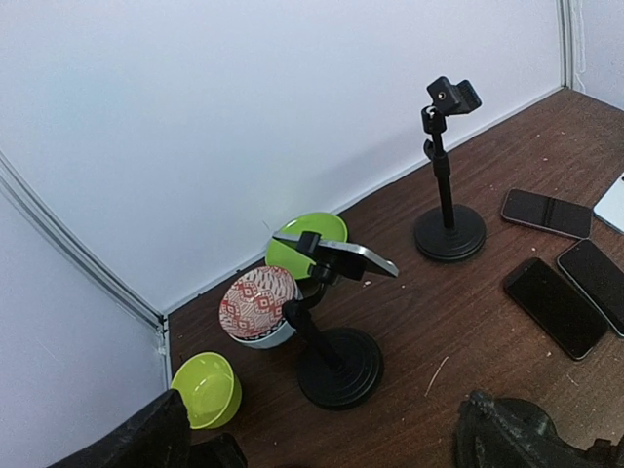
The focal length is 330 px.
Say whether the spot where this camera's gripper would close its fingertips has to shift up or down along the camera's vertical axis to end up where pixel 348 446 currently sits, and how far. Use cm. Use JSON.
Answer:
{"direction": "down", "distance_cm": 17.9}

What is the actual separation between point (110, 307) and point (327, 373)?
0.42 metres

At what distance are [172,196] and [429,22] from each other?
555 mm

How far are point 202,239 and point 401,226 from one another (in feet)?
1.16

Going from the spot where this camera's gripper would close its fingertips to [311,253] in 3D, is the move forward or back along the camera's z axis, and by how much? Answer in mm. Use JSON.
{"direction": "forward", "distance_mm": 221}

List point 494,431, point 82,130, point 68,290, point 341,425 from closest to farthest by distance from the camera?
point 494,431
point 341,425
point 82,130
point 68,290

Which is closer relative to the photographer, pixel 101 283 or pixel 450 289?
pixel 450 289

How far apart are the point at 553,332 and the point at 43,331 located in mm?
661

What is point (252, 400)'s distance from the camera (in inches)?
16.25

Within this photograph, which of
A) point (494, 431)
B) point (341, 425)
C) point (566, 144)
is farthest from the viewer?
point (566, 144)

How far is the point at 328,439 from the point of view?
342 millimetres

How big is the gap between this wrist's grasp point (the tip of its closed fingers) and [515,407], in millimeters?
298

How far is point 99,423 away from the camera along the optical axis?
338 mm

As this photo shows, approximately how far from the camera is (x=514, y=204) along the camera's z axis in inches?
18.04

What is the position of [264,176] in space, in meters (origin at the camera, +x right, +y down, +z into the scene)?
(-0.097, -0.117, 0.556)

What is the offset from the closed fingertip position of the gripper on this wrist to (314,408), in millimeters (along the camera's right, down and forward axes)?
(-9, 151, 283)

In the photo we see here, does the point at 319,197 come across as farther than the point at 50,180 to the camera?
Yes

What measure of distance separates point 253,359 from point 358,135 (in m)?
0.42

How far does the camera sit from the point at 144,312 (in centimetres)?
59.4

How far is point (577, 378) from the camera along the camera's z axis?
26.9cm

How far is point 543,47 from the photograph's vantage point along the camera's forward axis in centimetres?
58.3

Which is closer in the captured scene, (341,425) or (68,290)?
(341,425)

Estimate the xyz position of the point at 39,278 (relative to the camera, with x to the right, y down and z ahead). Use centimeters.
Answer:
(-42.6, 5.2, 37.0)

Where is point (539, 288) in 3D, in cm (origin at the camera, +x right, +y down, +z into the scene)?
(28.1, 5.6, 35.6)

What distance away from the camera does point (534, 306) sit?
34.5 centimetres

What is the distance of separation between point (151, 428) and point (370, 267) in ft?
0.85

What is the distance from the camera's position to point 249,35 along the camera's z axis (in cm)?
41.4
